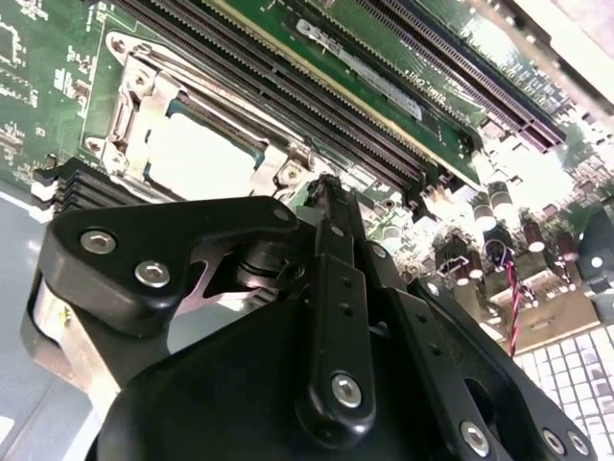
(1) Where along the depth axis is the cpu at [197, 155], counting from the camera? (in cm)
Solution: 16.2
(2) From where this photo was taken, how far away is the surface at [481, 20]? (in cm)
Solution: 11.6
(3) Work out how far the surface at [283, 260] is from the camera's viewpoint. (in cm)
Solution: 11.4
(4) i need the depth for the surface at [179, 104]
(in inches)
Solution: 5.9
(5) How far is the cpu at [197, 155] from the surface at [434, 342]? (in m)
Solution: 0.122
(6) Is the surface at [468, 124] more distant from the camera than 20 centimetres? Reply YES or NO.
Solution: NO
